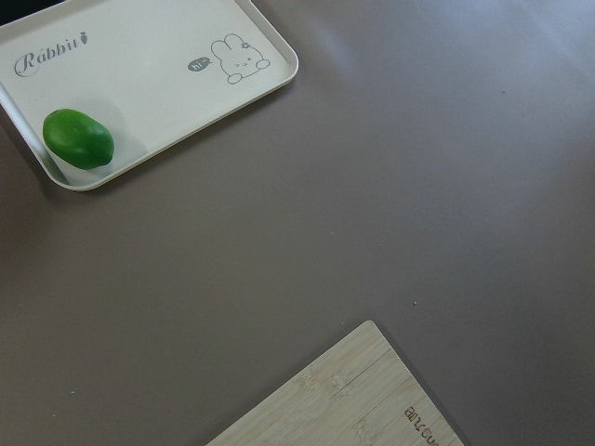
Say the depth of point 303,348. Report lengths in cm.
Point 303,348 sits about 42 cm away.
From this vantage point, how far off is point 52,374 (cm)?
Looks like 38 cm.
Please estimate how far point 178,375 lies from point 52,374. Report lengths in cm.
My estimate is 11 cm.
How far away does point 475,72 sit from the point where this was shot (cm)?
About 58 cm.
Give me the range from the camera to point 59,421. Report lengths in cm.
37 cm, roughly.
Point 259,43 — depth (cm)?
Approximately 54 cm.
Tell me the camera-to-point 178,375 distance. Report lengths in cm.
Roughly 39 cm.
